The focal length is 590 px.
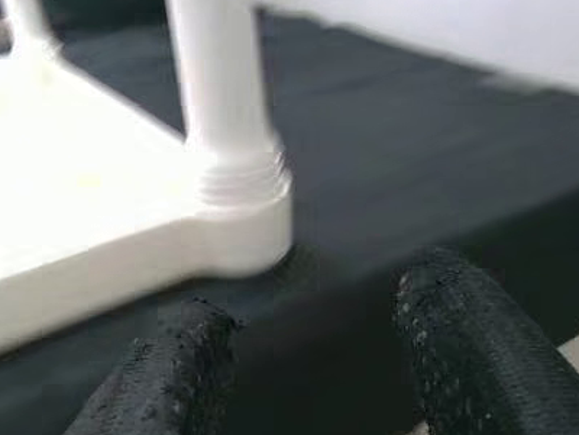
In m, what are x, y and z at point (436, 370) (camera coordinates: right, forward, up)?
(0.020, 0.081, -0.021)

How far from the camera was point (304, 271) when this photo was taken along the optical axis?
0.947ft

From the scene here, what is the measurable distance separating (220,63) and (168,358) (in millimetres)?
195

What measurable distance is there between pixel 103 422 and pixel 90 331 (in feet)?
0.664

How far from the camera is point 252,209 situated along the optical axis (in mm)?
270

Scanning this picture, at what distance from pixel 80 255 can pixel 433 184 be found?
218 millimetres

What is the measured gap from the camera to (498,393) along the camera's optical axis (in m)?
0.064

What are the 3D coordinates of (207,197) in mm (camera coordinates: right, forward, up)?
(-37, 268, 9)

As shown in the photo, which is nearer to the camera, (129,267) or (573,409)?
(573,409)

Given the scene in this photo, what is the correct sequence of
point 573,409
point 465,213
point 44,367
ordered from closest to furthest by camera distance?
point 573,409 < point 44,367 < point 465,213

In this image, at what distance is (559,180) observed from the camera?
14.31 inches

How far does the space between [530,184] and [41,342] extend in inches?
11.19

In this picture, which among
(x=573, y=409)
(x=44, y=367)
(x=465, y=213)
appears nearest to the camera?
(x=573, y=409)

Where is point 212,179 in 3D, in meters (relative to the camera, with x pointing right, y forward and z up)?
(-0.035, 0.267, 0.017)

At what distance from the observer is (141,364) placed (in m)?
0.072

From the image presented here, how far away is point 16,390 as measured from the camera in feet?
0.740

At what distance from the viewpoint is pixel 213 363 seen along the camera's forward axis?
80 millimetres

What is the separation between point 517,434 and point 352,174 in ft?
1.104

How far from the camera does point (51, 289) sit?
0.805ft

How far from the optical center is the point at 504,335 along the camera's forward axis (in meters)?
0.071

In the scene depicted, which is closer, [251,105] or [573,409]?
[573,409]

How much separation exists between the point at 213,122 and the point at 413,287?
0.604 ft

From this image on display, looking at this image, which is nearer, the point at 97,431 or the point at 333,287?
the point at 97,431
